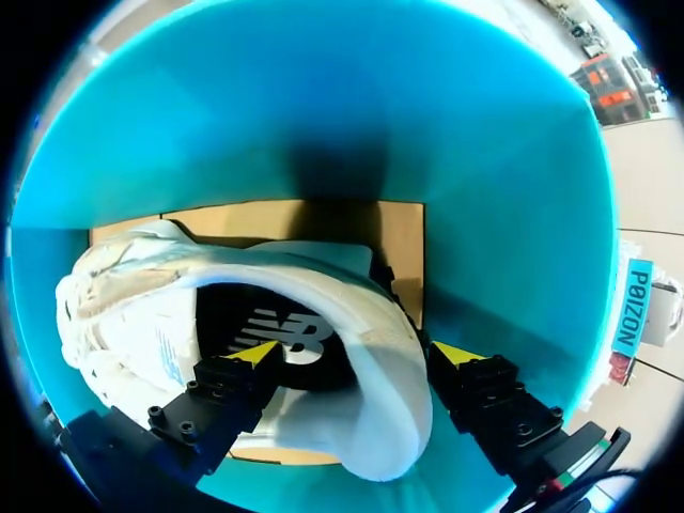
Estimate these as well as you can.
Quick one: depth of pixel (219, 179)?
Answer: 9.4 cm
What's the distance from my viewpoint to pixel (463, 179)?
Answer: 10.4 cm
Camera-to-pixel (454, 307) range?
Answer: 12.7 cm
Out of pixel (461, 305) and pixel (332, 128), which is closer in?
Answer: Pixel (332, 128)
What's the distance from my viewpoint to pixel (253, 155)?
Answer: 7.8 cm
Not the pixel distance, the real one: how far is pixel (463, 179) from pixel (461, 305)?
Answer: 7.1 cm
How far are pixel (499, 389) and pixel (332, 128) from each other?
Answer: 10.7 cm
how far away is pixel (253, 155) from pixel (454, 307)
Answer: 13.4 cm
